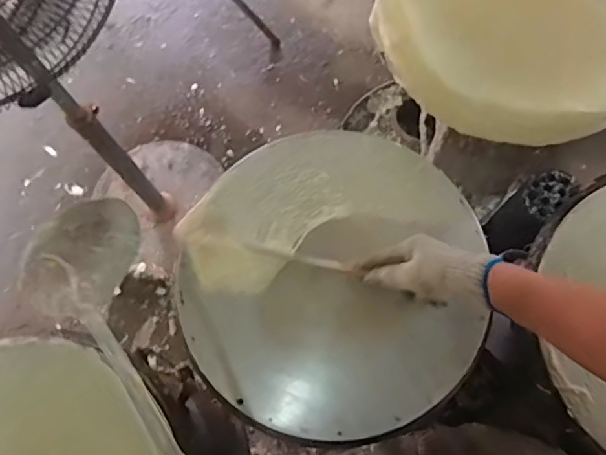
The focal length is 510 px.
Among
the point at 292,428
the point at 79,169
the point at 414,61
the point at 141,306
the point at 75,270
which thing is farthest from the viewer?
the point at 79,169

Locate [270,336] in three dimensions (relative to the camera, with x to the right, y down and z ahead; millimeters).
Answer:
(-40, 135, 629)

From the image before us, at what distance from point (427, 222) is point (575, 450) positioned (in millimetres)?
334

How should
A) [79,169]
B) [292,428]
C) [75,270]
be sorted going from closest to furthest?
1. [75,270]
2. [292,428]
3. [79,169]

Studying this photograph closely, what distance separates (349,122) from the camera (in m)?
1.175

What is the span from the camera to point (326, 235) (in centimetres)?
65.6

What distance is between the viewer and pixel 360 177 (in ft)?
2.214

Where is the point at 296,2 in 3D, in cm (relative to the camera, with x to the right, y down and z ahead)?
(-2.0, -77.5, 179.8)

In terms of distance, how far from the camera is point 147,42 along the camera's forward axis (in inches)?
70.54

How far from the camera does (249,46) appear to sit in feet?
5.786

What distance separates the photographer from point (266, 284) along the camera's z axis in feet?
2.098

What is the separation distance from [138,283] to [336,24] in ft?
3.490

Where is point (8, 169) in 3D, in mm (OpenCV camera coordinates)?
(-933, -181, 1678)

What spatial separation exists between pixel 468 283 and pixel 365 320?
15.4cm

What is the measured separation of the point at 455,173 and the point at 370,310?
1.676 feet

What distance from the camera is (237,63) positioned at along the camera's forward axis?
5.745 ft

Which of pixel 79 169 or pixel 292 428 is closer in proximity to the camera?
pixel 292 428

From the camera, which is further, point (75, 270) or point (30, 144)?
point (30, 144)

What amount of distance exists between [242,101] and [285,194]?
110.6 cm

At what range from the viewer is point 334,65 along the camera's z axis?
5.611 feet

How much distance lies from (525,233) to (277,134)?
88.5cm

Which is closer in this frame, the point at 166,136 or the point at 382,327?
the point at 382,327

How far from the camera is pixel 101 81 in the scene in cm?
173.4
